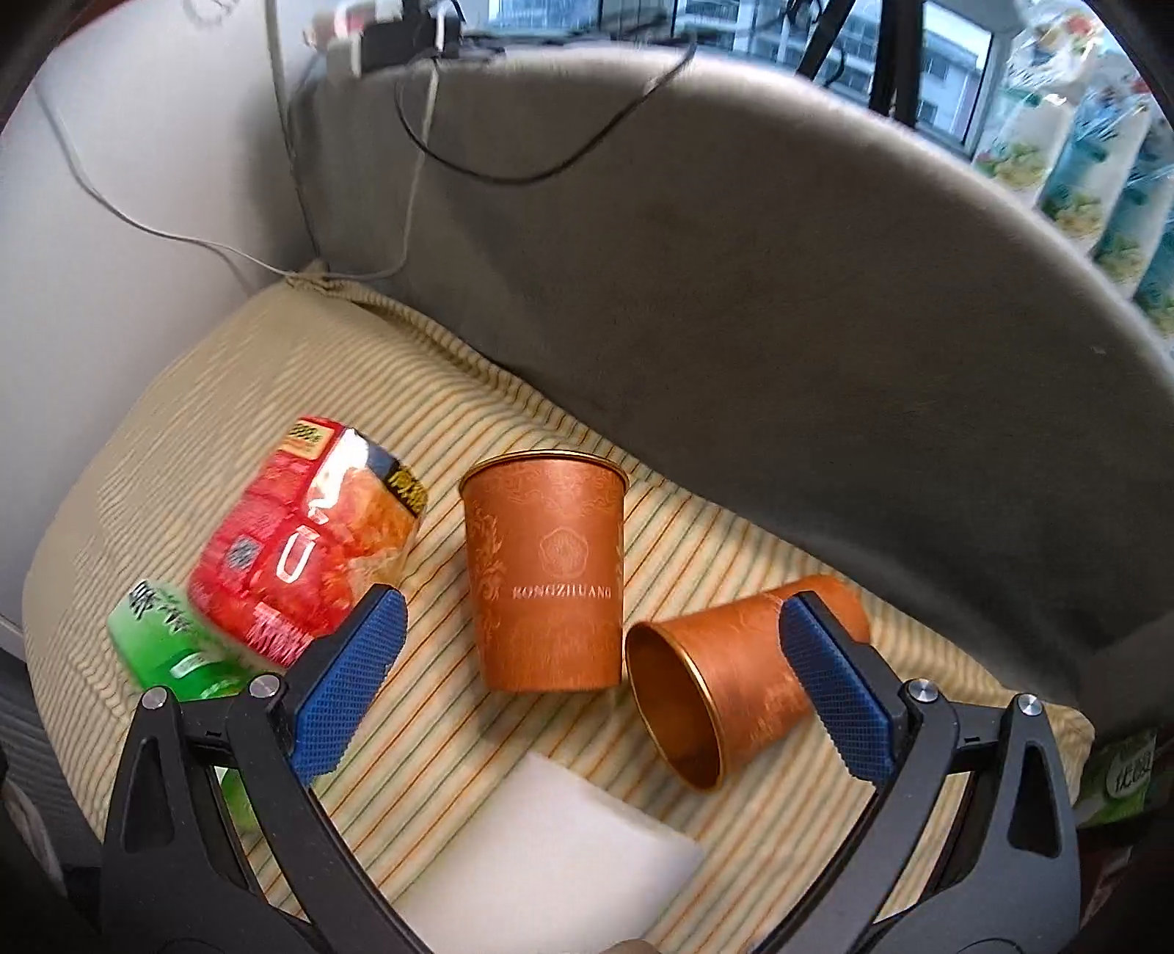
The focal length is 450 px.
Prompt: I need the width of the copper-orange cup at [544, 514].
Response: Approximately 56 mm.

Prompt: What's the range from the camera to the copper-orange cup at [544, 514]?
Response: Close to 155 mm.

